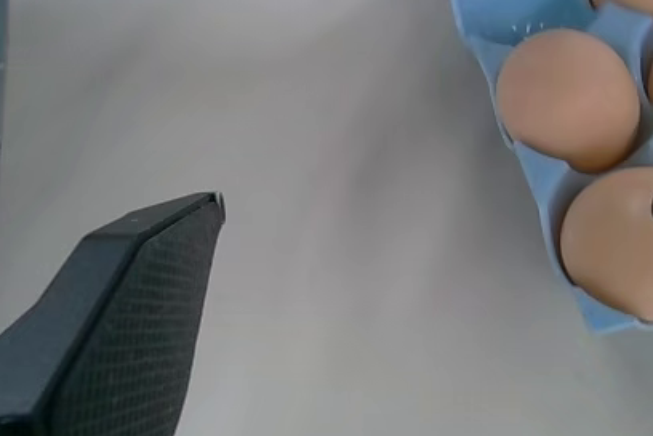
Side to side, the width of the egg at (567, 95) is about 4.2 centimetres.
